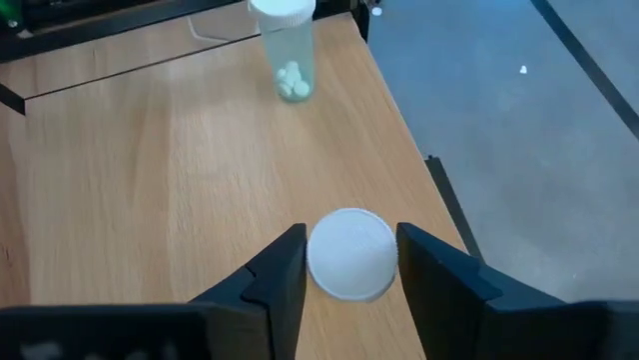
- Is the arm lined up on the pale bottle seen at (285, 50), give or take 3.1 centimetres?
= No
- Quick check: fingertips to the pale bottle seen at (285, 50), along the approach axis, how far, in centimeters? Just the number.
= 5.7
